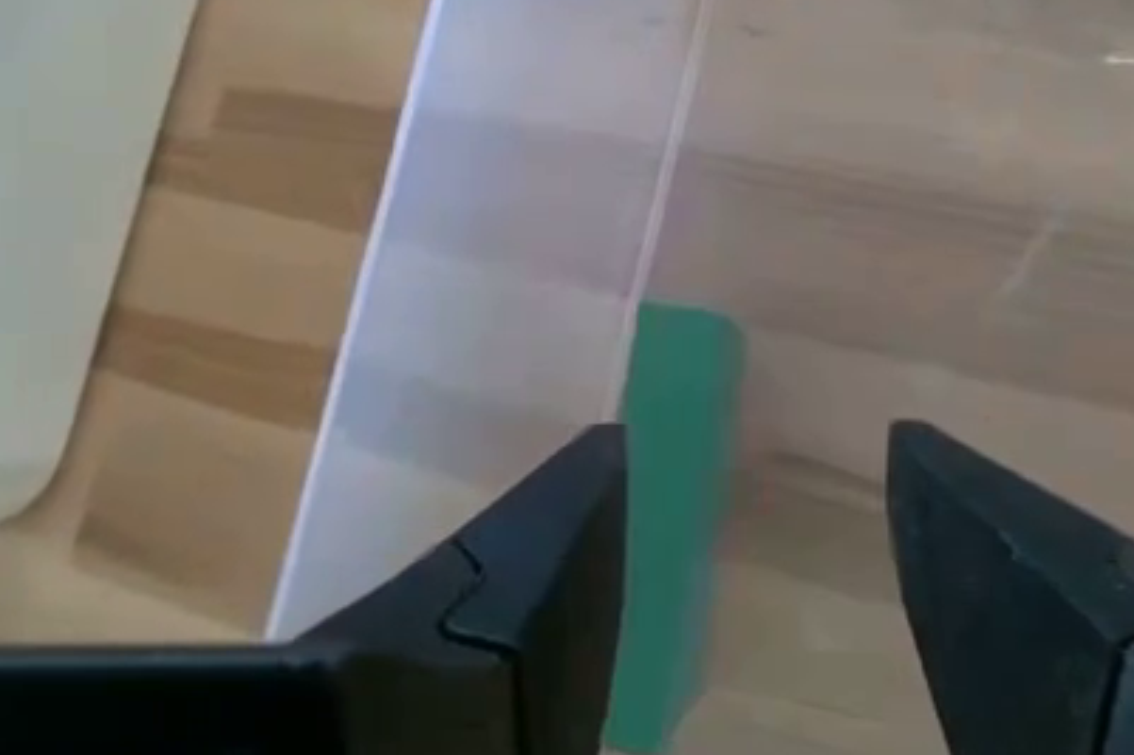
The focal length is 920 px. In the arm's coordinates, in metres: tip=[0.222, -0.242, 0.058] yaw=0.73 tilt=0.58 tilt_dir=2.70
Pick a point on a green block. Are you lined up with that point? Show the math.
Green block: pixel (682, 380)
Going straight down, the gripper lands at: (824, 459)
Offset right in the picture ≈ -0.021 m
Offset up in the picture ≈ 0.013 m
Picture right, in the arm's axes = (cos(yaw), sin(yaw)) = (cos(0.73), sin(0.73)) = (0.745, 0.667)
Picture up, in the arm's axes = (-sin(yaw), cos(yaw)) = (-0.667, 0.745)
Move = offset right × picture right + offset up × picture up = -0.021 × (0.745, 0.667) + 0.013 × (-0.667, 0.745) = (-0.024, -0.004) m
New position = tip + move = (0.222, -0.242) + (-0.024, -0.004) = (0.198, -0.246) m
Distance to move = √((-0.024)² + (-0.004)²) = 0.024 m
Lined up (within 0.02 m)? 0.024 ≥ 0.02, so no
